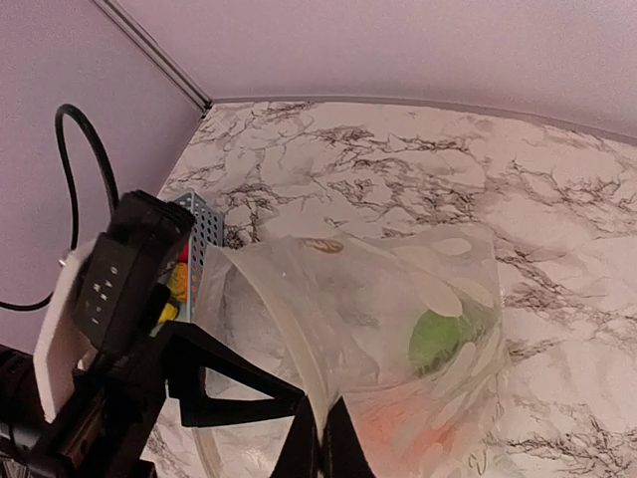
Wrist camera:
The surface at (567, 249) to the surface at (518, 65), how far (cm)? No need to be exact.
Straight line: 23 cm.
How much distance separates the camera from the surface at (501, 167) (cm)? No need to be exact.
38 cm or so.
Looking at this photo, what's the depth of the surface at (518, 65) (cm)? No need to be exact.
Approximately 34 cm.
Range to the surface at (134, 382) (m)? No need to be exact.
Maybe 0.12 m.
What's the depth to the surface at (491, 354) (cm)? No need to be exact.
About 28 cm.
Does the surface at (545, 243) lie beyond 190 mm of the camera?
Yep
